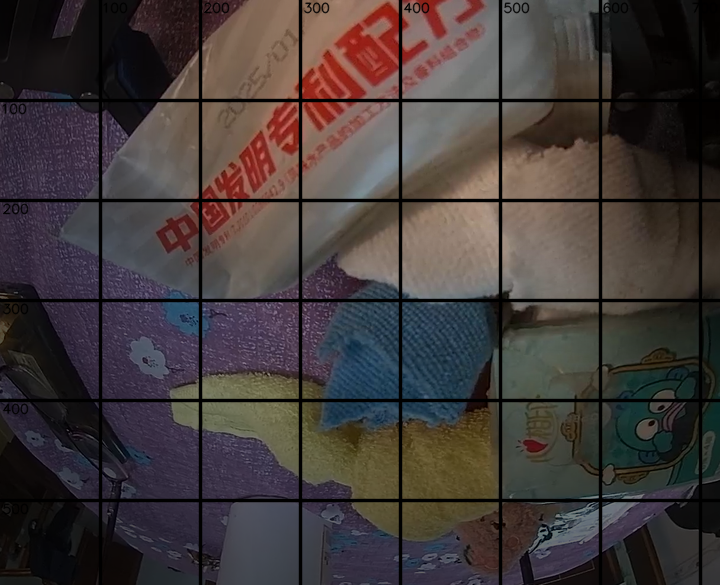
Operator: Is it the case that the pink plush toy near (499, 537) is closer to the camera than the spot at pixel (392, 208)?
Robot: No
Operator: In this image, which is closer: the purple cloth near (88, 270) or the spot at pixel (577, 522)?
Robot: The purple cloth near (88, 270)
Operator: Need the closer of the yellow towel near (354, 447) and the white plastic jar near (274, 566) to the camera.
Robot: The yellow towel
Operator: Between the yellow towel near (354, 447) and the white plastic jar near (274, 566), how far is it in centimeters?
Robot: Roughly 13.4 cm
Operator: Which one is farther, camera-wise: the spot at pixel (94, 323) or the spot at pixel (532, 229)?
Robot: The spot at pixel (94, 323)
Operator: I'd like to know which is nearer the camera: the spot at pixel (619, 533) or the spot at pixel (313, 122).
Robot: The spot at pixel (313, 122)
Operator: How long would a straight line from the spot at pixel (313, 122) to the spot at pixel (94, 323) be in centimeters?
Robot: Roughly 15.7 cm
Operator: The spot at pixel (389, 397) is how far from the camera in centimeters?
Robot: Roughly 9.0 cm
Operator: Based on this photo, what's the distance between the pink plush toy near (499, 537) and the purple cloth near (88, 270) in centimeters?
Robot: Roughly 23.7 cm
